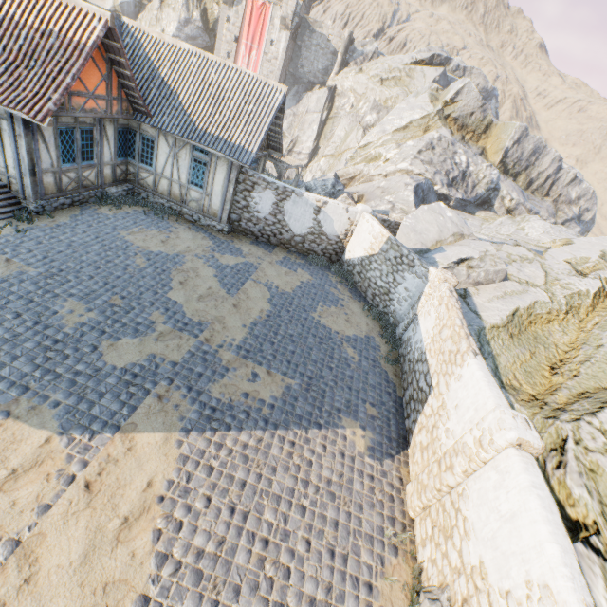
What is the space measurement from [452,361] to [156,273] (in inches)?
376

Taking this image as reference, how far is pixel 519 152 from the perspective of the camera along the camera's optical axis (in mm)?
26891

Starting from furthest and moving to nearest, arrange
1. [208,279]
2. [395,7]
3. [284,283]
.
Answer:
[395,7] → [284,283] → [208,279]

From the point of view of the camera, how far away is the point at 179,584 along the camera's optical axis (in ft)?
15.1

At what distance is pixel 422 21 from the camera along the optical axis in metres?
68.0

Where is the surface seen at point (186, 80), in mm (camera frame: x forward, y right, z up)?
(12781, -4933, 9406)

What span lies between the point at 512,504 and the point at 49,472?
7459 millimetres

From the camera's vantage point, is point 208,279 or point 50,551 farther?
point 208,279

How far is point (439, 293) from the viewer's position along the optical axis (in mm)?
10227

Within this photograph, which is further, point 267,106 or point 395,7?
point 395,7

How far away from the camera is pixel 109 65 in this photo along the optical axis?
10.5 meters

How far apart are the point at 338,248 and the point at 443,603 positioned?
13219 millimetres

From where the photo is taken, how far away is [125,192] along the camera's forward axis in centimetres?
1381

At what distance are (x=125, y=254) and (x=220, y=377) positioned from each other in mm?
6118

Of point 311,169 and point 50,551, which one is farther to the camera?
point 311,169

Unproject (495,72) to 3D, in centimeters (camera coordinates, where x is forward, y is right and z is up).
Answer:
(5872, 3716, 4468)

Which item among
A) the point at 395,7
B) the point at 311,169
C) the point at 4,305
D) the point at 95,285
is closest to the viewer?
the point at 4,305

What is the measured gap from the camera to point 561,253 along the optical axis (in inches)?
596

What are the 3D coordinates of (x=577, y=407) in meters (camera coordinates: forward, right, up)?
(7.43, 6.70, -2.54)

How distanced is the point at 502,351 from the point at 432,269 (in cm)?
355

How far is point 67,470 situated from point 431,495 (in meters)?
6.84

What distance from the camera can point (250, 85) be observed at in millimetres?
12914

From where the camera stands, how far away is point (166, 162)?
1351cm
